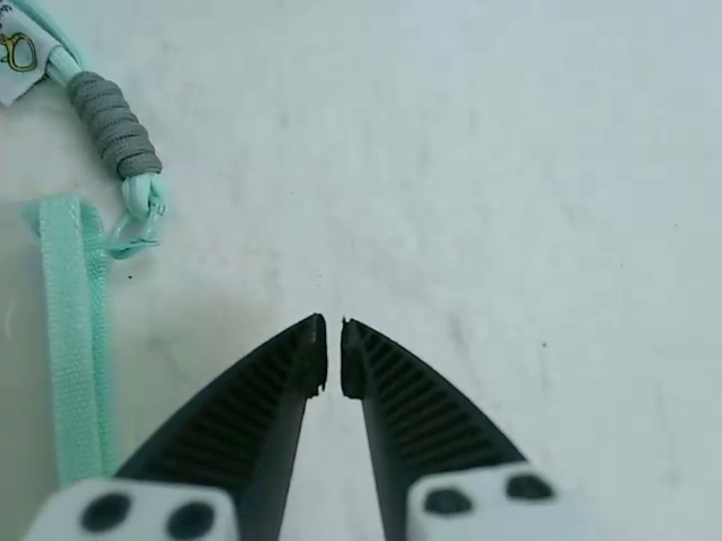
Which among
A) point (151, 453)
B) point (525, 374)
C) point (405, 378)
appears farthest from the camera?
point (525, 374)

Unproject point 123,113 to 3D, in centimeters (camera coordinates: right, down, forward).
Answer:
(-8.8, -5.6, 18.1)

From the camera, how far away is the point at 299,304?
0.177 metres

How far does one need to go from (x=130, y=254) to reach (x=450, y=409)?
5.07 inches

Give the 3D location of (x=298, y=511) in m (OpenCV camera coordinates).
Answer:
(-0.023, 0.074, 0.157)

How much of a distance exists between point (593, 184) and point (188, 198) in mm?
156

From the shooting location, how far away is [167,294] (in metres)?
0.174

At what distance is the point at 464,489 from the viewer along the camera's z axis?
78 millimetres

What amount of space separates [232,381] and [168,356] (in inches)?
2.80

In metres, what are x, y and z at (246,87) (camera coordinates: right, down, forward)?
(-0.050, -0.073, 0.202)

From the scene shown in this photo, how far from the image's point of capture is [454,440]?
93 millimetres

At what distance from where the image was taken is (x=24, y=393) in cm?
15.9

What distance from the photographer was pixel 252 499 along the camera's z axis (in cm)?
8.2

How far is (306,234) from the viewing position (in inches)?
7.30

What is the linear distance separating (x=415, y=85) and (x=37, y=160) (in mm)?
145

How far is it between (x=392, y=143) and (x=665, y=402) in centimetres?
13.7

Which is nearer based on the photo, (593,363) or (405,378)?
(405,378)

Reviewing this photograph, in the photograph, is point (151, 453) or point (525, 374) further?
point (525, 374)

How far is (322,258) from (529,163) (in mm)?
92

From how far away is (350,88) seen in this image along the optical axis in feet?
0.677

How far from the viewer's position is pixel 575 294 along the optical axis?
0.189 metres

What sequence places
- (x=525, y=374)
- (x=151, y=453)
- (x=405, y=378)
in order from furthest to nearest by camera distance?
(x=525, y=374)
(x=405, y=378)
(x=151, y=453)
